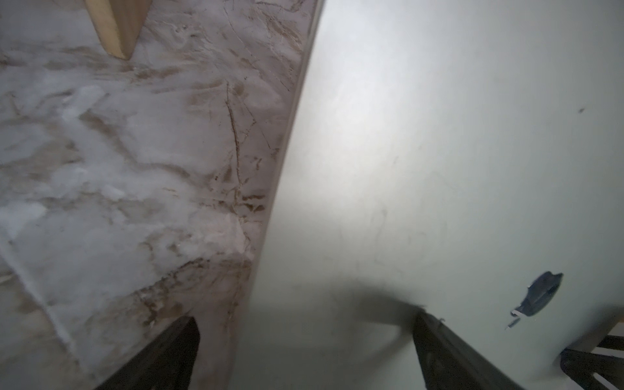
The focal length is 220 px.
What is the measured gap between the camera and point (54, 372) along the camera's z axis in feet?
0.32

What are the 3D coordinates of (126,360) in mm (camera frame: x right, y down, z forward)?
(-91, 73, 109)

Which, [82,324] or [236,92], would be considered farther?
[236,92]

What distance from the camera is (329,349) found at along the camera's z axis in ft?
0.30

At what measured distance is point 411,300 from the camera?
0.09m

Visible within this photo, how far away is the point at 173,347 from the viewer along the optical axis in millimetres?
75

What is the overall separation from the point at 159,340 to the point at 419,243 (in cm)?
10.1

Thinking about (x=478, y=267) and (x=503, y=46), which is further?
(x=478, y=267)

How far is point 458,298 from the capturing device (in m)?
0.10

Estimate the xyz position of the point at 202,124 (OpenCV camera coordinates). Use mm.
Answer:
(-81, -56, 167)

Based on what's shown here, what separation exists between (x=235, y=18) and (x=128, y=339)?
261 millimetres

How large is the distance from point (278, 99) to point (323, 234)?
0.17 m

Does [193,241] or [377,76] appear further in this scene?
[193,241]

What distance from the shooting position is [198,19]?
199mm

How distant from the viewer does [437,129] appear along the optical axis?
0.07m

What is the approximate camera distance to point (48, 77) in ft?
0.45

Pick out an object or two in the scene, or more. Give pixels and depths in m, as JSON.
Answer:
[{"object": "laptop lid", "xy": [438, 168], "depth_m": 0.079}]

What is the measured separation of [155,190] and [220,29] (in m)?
0.16
